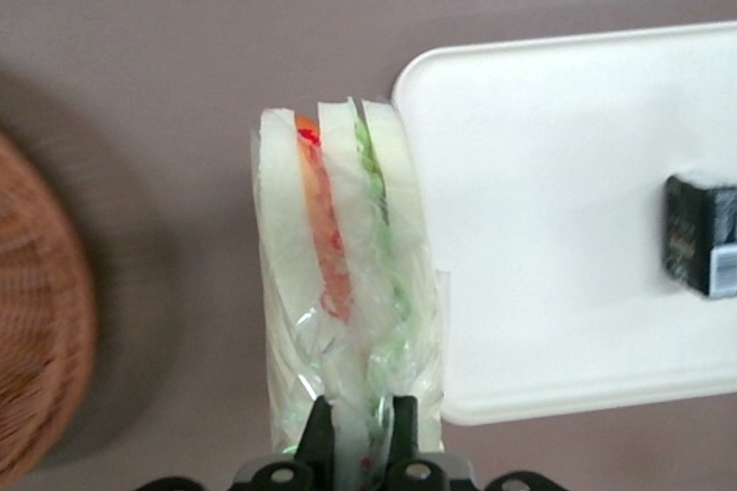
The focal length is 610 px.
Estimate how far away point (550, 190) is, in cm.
41.4
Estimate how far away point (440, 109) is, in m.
0.394
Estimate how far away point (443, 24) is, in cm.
38.3
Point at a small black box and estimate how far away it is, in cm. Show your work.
Position in the image: (705, 236)
Edge pixels: (699, 293), (704, 185)
Size in the image = sqrt((704 - 699)**2 + (293 - 185)**2) = 108 px
Actual size ~ 7.1 cm
Distance from the camera = focal length * actual size / size in the image = 610 * 7.1 / 108 = 40.1 cm
